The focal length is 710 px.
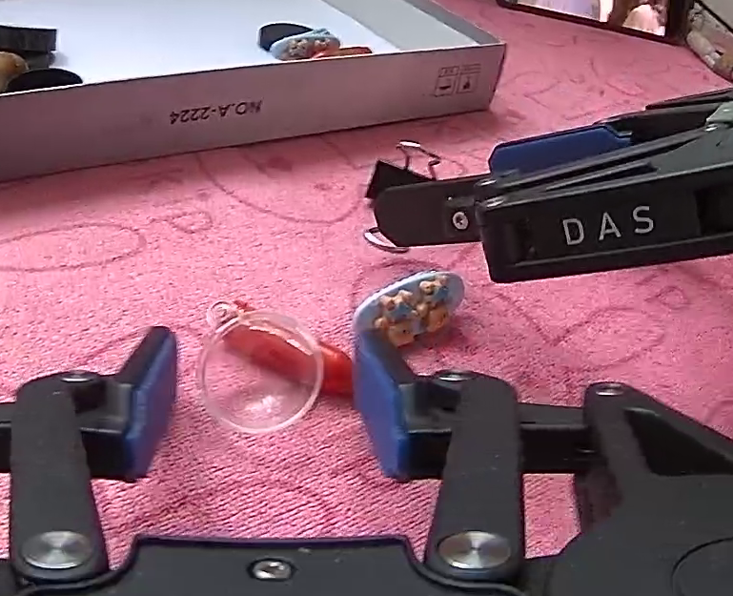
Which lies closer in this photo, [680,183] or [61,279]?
[680,183]

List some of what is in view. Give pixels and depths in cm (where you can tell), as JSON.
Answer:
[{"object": "oval blue charm", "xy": [412, 302], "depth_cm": 20.4}, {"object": "clear plastic ball", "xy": [262, 375]}]

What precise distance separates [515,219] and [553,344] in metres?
0.07

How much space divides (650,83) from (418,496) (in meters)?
0.36

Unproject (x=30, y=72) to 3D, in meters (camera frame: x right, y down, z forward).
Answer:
(-0.144, -0.094, 0.270)

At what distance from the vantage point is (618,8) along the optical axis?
50.6cm

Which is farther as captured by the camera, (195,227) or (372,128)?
(372,128)

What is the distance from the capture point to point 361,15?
1.347ft

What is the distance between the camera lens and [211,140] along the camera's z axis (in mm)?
264

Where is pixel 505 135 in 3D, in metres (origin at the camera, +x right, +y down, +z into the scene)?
(0.067, -0.075, 0.329)

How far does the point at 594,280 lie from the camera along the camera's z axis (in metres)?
0.25

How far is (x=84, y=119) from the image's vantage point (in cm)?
22.7

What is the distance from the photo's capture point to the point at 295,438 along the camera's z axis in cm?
17.4

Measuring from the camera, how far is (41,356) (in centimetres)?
17.5

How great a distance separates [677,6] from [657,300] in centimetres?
37.8

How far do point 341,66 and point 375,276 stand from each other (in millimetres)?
98

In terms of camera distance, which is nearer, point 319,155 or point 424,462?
point 424,462

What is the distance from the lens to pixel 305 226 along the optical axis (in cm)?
24.3
